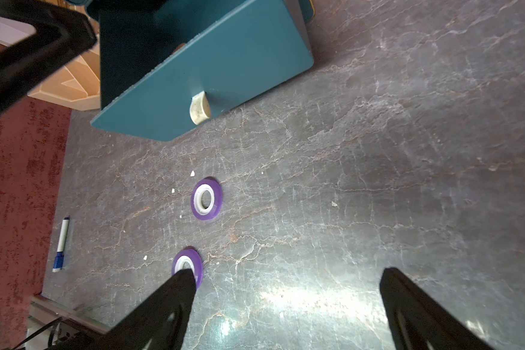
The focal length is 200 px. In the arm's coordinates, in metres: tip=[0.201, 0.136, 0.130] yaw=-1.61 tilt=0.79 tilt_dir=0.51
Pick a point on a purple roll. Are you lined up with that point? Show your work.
Purple roll: at (208, 185)
Going straight down, the gripper lands at: (341, 243)
Offset right in the picture ≈ -0.177 m
Offset up in the picture ≈ 0.058 m
Picture right, in the arm's axes = (cos(yaw), sin(yaw)) = (cos(-1.61), sin(-1.61)) = (-0.039, -0.999)
Picture up, in the arm's axes = (-sin(yaw), cos(yaw)) = (0.999, -0.039)
Move = offset right * picture right + offset up * picture up = -0.177 * (-0.039, -0.999) + 0.058 * (0.999, -0.039) = (0.065, 0.175) m
Goal = tip + move = (0.201, 0.136) + (0.065, 0.175) = (0.266, 0.311) m
Length of the move = sqrt(0.065^2 + 0.175^2) = 0.187 m
Lined up (within 0.02 m)? 0.187 >= 0.02, so no
